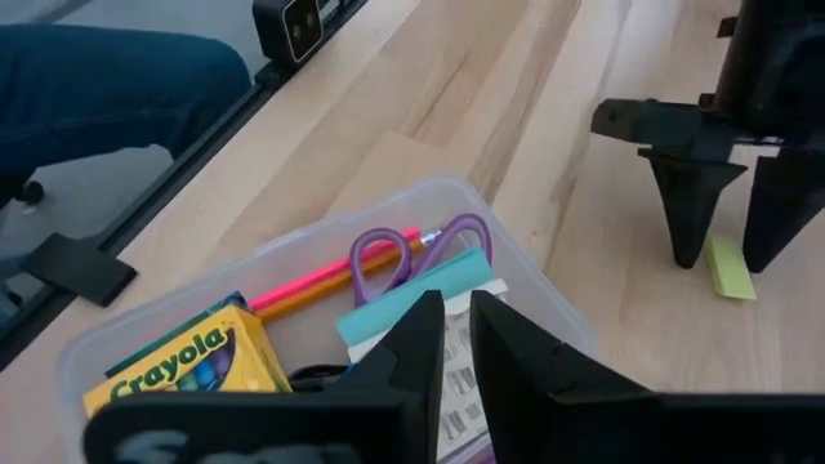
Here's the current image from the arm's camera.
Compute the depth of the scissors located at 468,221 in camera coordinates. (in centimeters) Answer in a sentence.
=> The distance between the lens and the scissors located at 468,221 is 23.7 centimeters.
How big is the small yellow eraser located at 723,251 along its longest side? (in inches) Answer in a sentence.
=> The true length of the small yellow eraser located at 723,251, not its pixel size, is 1.7 inches.
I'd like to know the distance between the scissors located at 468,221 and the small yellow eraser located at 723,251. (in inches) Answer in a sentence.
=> The real-world distance between the scissors located at 468,221 and the small yellow eraser located at 723,251 is approximately 6.9 inches.
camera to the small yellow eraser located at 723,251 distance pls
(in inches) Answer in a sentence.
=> The small yellow eraser located at 723,251 appears at a camera distance of 10.6 inches.
